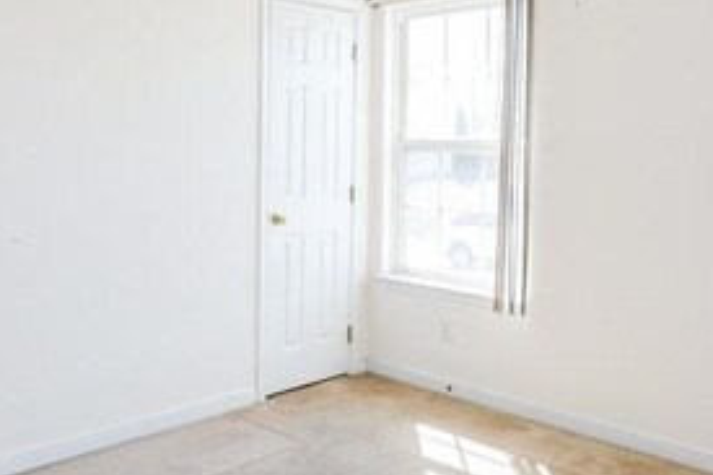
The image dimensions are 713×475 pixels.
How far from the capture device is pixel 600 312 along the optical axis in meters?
3.82

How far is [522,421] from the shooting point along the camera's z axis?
407cm

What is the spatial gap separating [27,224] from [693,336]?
2796mm

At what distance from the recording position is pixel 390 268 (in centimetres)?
478

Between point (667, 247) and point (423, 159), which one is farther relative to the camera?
point (423, 159)

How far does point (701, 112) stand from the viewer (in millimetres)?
3426

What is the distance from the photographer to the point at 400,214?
4.74 m

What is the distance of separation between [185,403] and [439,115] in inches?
80.1

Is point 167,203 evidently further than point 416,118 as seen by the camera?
No

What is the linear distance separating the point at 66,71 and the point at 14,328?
1.06 meters

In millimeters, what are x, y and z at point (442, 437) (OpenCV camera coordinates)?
(377, 890, 3816)

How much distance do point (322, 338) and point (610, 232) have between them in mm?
1674

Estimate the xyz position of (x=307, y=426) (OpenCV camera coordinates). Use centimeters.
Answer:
(-24, 87, 390)

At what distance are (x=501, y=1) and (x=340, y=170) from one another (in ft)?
4.12

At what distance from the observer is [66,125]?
3277 mm

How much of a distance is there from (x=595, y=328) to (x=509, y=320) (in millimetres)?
452

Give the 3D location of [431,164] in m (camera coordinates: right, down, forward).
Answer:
(0.41, -0.42, 4.58)

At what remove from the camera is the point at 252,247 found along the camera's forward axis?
13.5 feet

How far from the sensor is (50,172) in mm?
3251

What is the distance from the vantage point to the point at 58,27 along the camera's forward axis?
10.5 ft
